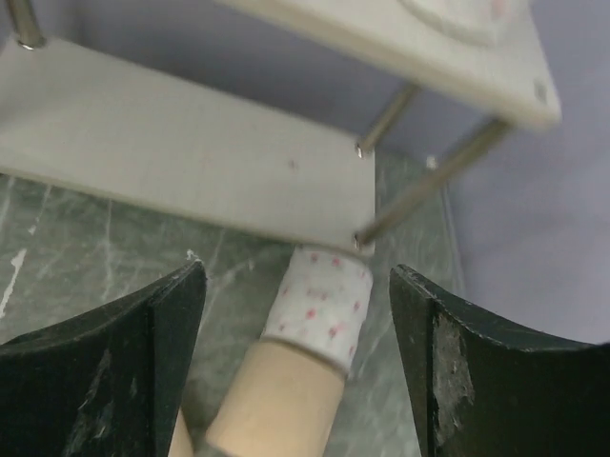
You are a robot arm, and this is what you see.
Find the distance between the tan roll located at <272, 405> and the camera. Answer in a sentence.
I'd estimate 34.5 cm.
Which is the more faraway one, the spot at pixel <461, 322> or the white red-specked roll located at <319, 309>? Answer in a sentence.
The farther one is the white red-specked roll located at <319, 309>.
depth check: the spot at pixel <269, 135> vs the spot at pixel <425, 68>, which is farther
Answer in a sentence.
The spot at pixel <269, 135> lies farther out.
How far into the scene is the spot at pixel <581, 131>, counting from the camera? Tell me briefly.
Maybe 51.8 cm.
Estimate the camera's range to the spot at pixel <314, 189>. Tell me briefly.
Maybe 51.7 cm.
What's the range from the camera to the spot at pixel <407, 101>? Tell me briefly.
Close to 47.7 cm.
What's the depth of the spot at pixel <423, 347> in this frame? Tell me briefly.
Roughly 10.3 cm from the viewpoint.
